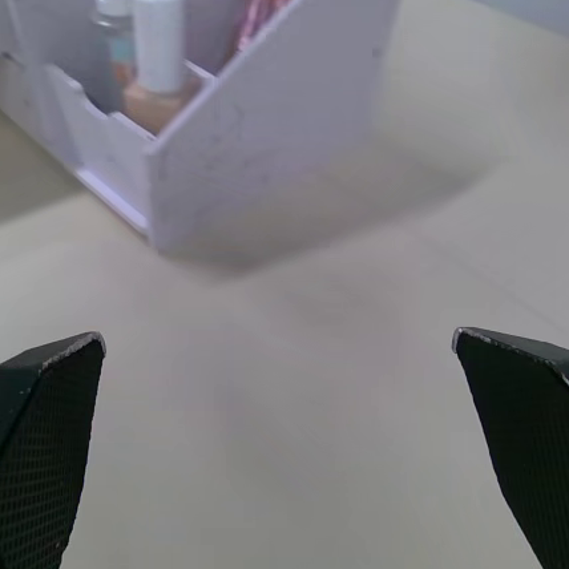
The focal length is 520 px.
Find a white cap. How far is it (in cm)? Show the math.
Pixel: (158, 77)
Edges: (136, 39), (184, 39)
Apparent size = 184 - 136 = 48 px
Actual size ≈ 2.4 cm
Distance = focal length · actual size / apparent size = 520 · 2.4 / 48 = 26.0 cm
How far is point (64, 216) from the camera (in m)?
0.308
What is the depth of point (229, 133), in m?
0.275
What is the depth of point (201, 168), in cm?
27.8
